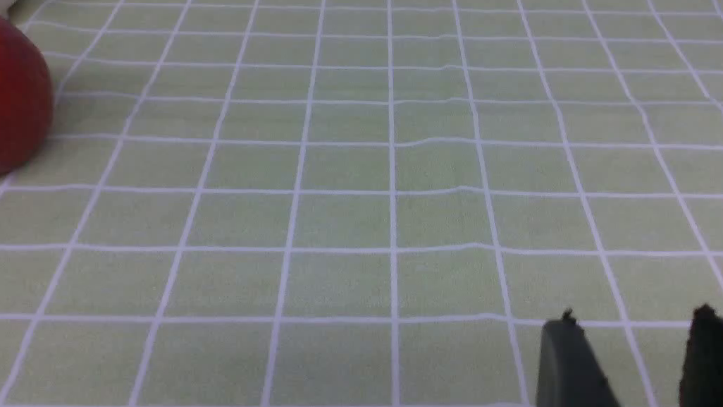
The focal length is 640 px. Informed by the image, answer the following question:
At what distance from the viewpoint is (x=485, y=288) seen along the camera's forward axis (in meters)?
0.28

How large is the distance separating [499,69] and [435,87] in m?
0.05

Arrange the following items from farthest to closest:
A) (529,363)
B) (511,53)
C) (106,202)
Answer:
1. (511,53)
2. (106,202)
3. (529,363)

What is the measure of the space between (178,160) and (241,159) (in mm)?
33

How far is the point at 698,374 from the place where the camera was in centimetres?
10.3

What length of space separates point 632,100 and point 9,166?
343 millimetres

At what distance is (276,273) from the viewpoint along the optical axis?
28.4 cm

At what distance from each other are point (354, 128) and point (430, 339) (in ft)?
0.47

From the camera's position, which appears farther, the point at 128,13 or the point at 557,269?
the point at 128,13

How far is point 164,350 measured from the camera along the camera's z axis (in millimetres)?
257

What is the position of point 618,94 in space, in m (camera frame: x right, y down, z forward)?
(0.155, -0.066, 0.383)

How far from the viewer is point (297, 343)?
258 mm

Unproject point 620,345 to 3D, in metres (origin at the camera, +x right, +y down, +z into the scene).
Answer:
(0.105, 0.058, 0.255)

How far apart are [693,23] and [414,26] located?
0.20m

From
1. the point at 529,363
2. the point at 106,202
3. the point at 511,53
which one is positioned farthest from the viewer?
the point at 511,53

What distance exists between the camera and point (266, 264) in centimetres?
28.8

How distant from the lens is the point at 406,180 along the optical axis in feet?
1.07

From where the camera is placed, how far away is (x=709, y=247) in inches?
11.52

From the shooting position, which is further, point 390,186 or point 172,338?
point 390,186

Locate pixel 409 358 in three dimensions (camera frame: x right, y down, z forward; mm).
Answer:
(19, 61, 252)

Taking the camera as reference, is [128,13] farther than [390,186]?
Yes

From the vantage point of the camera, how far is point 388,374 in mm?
247

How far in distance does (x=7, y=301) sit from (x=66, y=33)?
22.7 centimetres
